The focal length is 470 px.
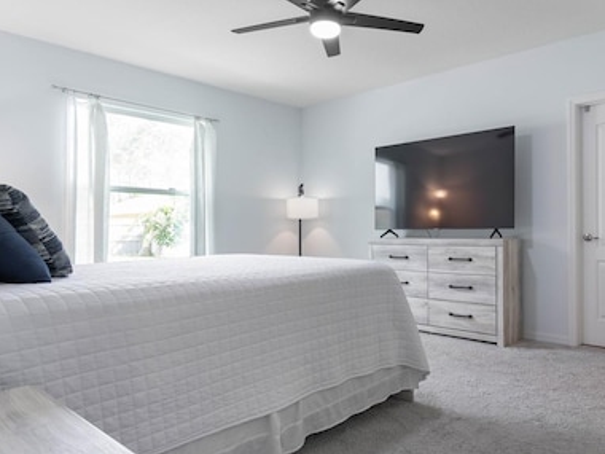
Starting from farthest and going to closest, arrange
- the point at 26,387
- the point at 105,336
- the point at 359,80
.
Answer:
the point at 359,80 > the point at 105,336 > the point at 26,387

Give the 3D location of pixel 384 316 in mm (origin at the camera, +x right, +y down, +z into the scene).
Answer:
(438, 464, 2419)

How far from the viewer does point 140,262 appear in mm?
2836

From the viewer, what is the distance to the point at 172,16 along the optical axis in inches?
140

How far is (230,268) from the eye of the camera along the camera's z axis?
236 cm

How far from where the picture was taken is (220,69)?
4.67 meters

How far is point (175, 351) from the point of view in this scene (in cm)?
162

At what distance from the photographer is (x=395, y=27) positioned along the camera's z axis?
271 cm

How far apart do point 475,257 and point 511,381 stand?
1.23 meters

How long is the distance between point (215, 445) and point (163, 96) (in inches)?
153

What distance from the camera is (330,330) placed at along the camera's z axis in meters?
2.14

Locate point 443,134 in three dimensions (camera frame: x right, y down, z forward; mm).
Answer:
(1410, -916, 4494)

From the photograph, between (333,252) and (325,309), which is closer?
(325,309)

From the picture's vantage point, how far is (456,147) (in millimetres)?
4132

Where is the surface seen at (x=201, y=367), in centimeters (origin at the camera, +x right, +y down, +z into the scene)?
(-33, 48, 168)

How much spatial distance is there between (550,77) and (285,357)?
3.32 m

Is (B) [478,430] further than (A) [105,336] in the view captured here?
Yes

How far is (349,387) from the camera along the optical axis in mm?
2227

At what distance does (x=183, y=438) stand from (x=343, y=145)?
4.32 metres

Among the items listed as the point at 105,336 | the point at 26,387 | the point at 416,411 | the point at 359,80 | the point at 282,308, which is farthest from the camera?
the point at 359,80

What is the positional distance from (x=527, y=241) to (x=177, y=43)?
134 inches

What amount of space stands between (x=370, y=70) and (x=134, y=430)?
3.89m
